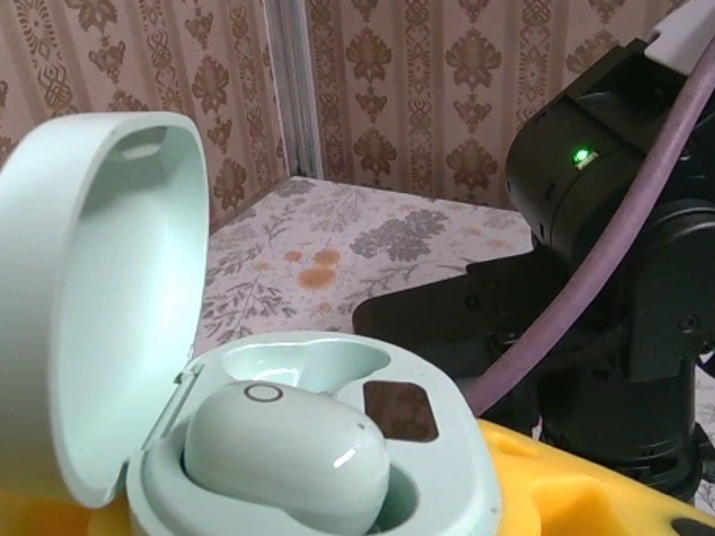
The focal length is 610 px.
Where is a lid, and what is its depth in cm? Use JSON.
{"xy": [80, 308], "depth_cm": 7.1}
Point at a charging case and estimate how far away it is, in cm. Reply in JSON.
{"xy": [84, 387], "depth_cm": 7.0}
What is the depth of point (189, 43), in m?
0.72
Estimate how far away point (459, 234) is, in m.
0.69
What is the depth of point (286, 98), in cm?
87.8
